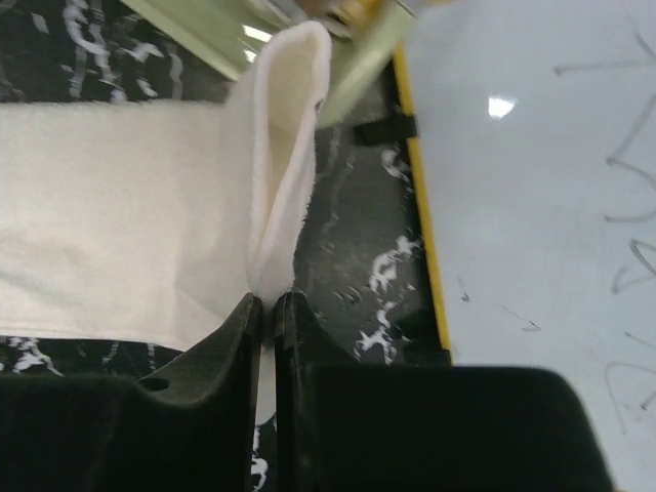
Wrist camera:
Need the closer of the spot at (x=461, y=239) and the spot at (x=529, y=132) to the camera.
[a] the spot at (x=461, y=239) [b] the spot at (x=529, y=132)
Answer:
b
What's the depth to the spot at (x=306, y=115)?
[a] 10 inches [b] 3 inches [c] 5 inches
Answer:
c
From the camera's point of view, which is nearer: the spot at (x=508, y=113) or the spot at (x=19, y=267)?
[a] the spot at (x=508, y=113) [b] the spot at (x=19, y=267)
Answer:
a
Depth estimate for the spot at (x=47, y=27), please.
[a] 18 inches [b] 5 inches [c] 10 inches
Answer:
c
What's the depth of the spot at (x=221, y=192) in this frame?
[a] 3 inches [b] 22 inches [c] 11 inches [d] 5 inches
Answer:
c
I'd like to know the distance between the spot at (x=306, y=115) and the spot at (x=221, y=192).
[a] 6 inches [b] 4 inches
Answer:
a
